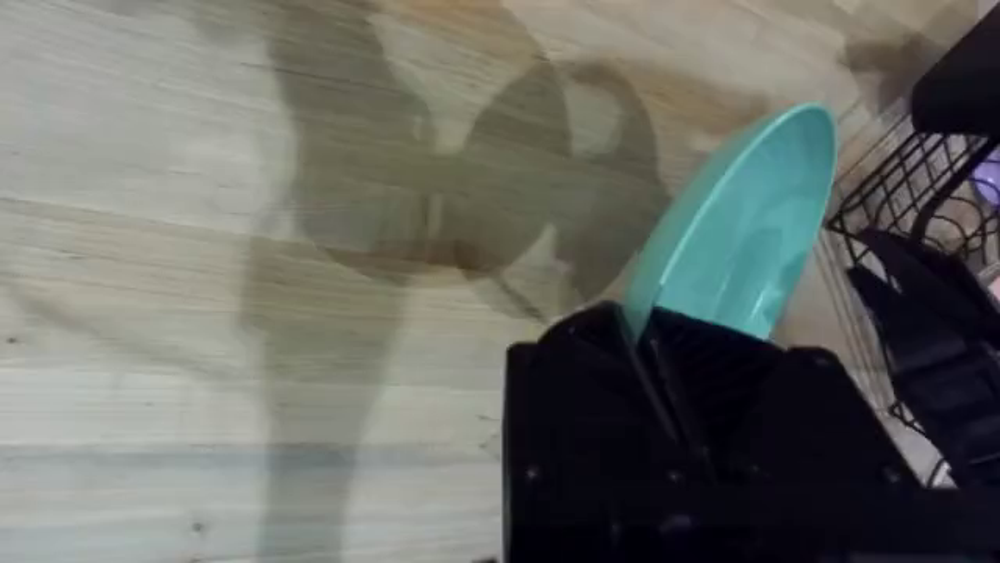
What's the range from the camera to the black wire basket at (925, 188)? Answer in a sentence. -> In camera coordinates, the black wire basket at (925, 188) has a depth of 57.3 centimeters.
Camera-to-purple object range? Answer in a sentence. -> Seen from the camera, the purple object lies at a depth of 59.5 centimeters.
